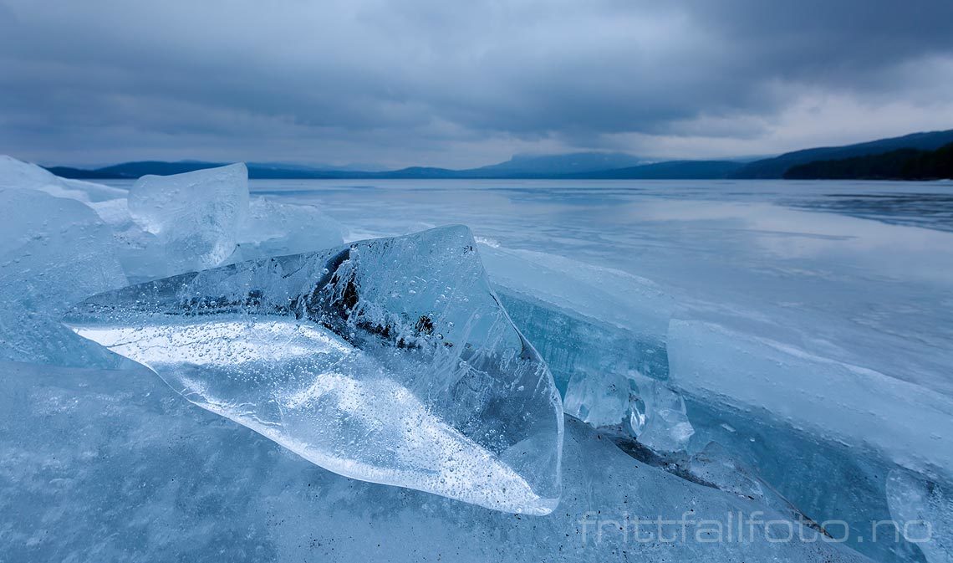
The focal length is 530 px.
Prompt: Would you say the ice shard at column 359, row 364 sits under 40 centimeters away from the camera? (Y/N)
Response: N

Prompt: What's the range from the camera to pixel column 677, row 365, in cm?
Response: 79.5 centimeters

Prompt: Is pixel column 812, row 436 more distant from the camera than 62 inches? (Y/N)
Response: N

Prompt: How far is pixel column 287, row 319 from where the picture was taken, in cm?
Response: 67.0 centimeters

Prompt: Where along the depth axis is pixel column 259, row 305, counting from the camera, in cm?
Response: 67.7 centimeters

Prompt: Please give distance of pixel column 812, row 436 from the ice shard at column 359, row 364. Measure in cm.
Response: 59.0 centimeters

